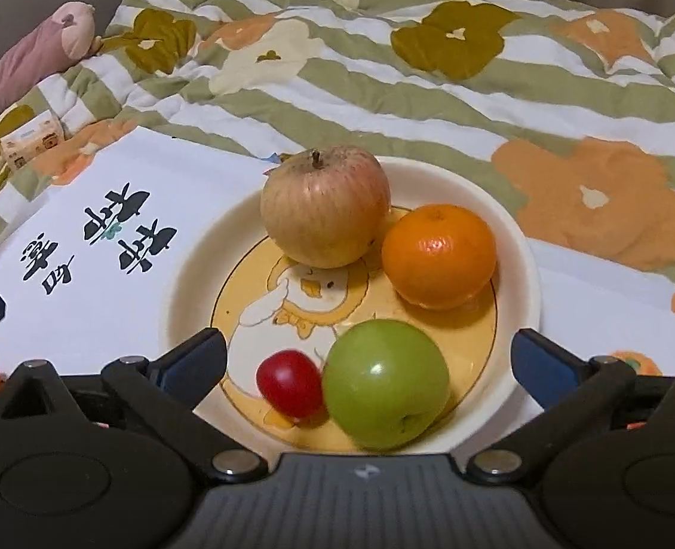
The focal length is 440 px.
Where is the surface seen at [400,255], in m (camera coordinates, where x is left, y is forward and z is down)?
(-0.031, 0.221, -0.010)

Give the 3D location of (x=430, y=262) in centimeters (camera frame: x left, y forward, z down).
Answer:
(-4.4, 21.0, -0.6)

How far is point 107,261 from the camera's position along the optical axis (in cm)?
32.3

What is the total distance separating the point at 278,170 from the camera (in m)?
0.25

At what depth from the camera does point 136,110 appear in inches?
35.04

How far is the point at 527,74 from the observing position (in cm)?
60.9

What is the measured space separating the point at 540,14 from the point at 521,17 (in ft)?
0.70

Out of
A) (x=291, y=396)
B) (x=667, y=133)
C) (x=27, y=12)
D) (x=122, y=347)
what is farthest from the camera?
(x=27, y=12)

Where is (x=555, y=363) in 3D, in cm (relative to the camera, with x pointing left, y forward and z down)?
(-5.5, 10.3, 2.4)

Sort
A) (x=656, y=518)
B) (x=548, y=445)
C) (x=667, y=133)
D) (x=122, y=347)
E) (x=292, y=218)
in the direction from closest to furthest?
(x=656, y=518) < (x=548, y=445) < (x=292, y=218) < (x=122, y=347) < (x=667, y=133)

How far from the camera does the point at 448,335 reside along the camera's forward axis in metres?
0.23

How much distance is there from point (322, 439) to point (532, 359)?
0.397 feet

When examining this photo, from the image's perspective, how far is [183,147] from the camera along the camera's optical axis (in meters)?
0.42

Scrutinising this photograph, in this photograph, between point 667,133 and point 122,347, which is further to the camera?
point 667,133

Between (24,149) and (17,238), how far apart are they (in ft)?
1.94

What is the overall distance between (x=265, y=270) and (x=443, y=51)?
664 millimetres

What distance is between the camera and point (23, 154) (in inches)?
30.61

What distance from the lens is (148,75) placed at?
0.95m

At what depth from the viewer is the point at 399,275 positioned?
22.2cm

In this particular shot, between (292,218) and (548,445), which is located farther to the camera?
(292,218)

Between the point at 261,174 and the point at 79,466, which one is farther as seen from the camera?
the point at 261,174

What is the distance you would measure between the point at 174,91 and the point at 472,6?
679 mm

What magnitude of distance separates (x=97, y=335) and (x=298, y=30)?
33.77 inches
